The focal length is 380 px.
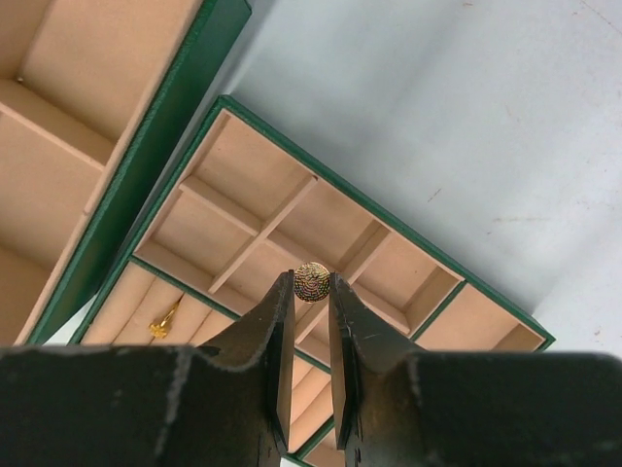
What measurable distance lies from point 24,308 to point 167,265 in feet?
0.21

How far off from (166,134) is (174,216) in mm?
50

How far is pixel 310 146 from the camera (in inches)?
7.44

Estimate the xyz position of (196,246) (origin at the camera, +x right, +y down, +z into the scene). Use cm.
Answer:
(-6.2, 0.6, 19.8)

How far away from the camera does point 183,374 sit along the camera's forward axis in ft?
0.11

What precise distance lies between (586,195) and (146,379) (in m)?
0.24

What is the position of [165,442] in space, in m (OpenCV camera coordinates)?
(-0.012, 0.017, 0.030)

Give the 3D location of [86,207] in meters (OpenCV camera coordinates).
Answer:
(-0.080, -0.010, 0.131)

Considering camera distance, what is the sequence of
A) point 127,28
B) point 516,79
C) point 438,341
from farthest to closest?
point 438,341, point 516,79, point 127,28

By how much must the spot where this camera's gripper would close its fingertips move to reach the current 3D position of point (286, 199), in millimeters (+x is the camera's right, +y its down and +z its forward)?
(-13, -34, 38)

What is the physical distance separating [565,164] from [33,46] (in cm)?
26.0

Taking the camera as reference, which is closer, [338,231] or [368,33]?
[368,33]

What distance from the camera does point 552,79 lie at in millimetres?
183

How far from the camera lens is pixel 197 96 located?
16.8cm

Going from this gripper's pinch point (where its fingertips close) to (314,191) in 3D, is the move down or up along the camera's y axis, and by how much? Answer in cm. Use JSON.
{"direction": "up", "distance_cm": 3.9}

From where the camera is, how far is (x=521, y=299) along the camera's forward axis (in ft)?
0.73

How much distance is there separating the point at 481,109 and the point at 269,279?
139 millimetres

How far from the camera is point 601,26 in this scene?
176mm

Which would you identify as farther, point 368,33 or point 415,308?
point 415,308

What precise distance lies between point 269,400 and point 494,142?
17.8cm

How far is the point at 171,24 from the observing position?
162 mm

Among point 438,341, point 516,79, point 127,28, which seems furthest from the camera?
point 438,341

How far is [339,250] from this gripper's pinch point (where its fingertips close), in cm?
5.6

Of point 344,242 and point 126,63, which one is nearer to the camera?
point 126,63

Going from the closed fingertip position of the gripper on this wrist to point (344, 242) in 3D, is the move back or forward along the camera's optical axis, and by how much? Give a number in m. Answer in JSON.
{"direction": "forward", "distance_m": 0.053}

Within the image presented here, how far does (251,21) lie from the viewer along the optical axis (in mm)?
169

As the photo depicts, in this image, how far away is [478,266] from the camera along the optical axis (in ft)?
0.71
